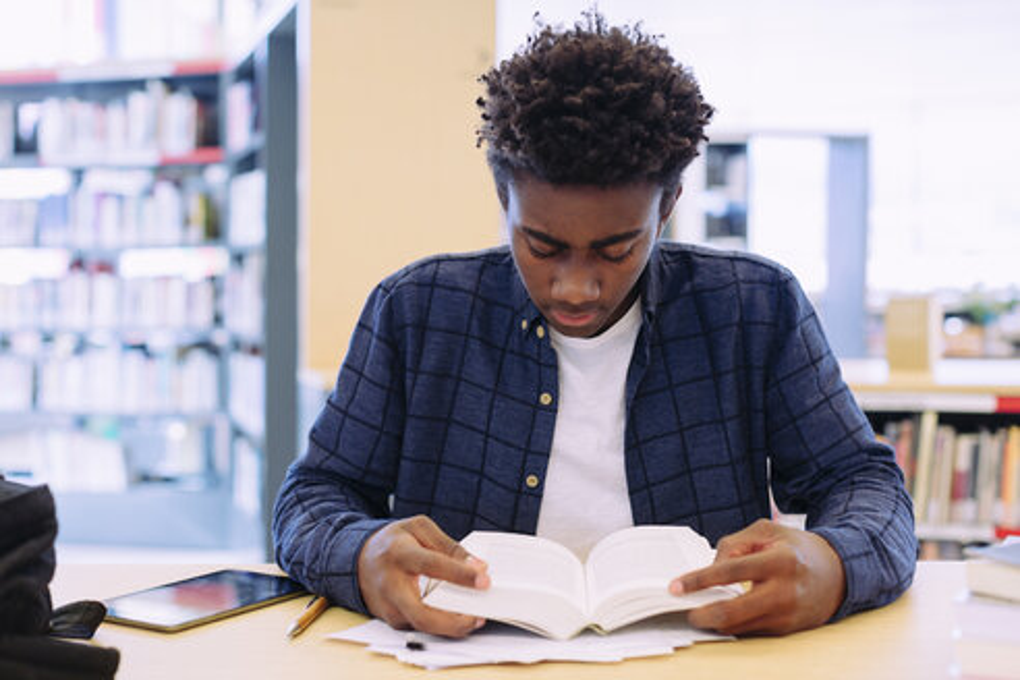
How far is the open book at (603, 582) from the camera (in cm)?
90.9
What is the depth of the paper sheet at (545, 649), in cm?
88.4
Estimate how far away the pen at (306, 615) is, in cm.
98.2
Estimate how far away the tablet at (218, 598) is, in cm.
103.4
